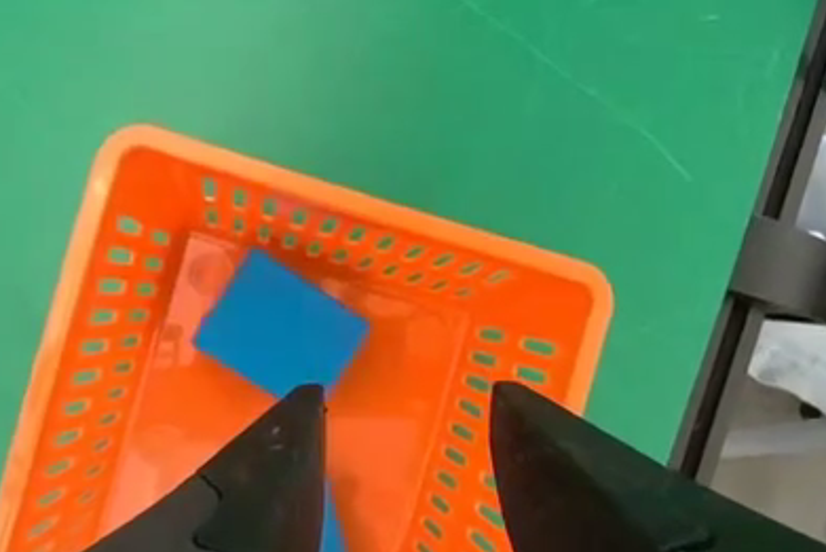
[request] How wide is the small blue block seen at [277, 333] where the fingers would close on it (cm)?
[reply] 3.7 centimetres
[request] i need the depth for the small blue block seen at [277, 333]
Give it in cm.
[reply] 17.8 centimetres
